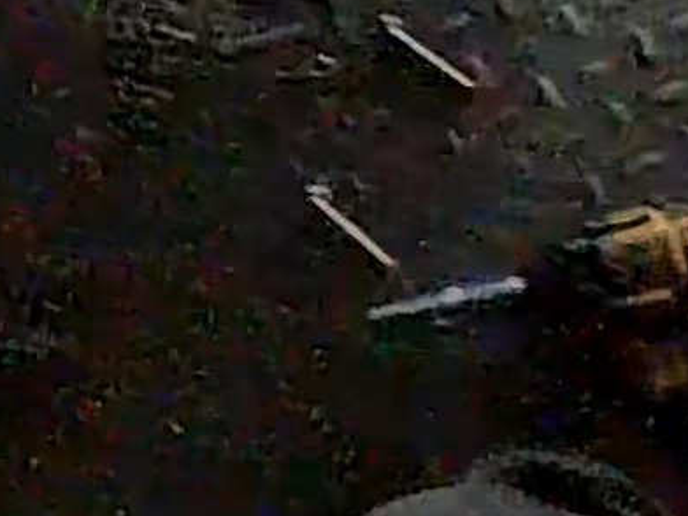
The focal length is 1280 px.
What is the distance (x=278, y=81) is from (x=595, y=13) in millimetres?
167

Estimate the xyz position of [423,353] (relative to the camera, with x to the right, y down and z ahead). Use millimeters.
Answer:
(39, 47, 623)

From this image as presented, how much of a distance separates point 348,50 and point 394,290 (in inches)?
5.19

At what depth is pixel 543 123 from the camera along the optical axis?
2.140ft

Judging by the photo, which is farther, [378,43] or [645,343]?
[378,43]

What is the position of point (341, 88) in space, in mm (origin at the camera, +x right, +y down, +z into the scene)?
(-1, -87, 669)

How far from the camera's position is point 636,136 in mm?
641

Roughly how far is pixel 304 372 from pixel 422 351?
0.192 ft

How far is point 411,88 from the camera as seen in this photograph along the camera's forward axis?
66.7 centimetres

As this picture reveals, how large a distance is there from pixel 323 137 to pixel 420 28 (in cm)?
7.7

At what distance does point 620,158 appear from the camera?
2.095ft

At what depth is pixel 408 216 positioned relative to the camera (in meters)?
0.65

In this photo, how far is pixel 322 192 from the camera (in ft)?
2.15

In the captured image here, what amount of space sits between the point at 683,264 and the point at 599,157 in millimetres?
80

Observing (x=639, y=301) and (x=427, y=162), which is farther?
(x=427, y=162)

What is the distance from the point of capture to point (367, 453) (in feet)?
2.01

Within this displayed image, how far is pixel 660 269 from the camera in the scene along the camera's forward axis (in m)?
0.59

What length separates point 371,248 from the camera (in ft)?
2.11

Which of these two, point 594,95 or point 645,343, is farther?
point 594,95

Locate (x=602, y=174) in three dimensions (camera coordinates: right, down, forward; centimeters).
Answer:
(12.9, -4.2, 63.6)

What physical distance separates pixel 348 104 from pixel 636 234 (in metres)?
0.17
